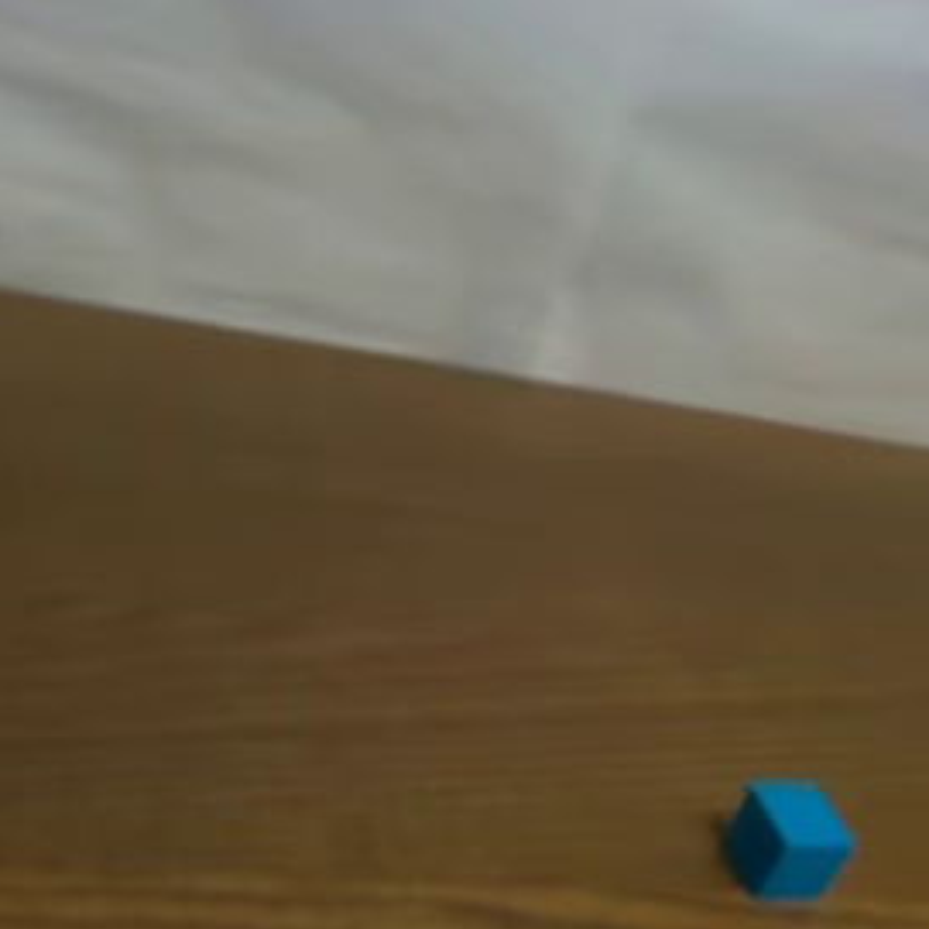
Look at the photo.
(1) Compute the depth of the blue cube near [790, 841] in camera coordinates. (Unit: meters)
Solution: 0.349 meters
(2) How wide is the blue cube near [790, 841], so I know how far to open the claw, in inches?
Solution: 1.5 inches
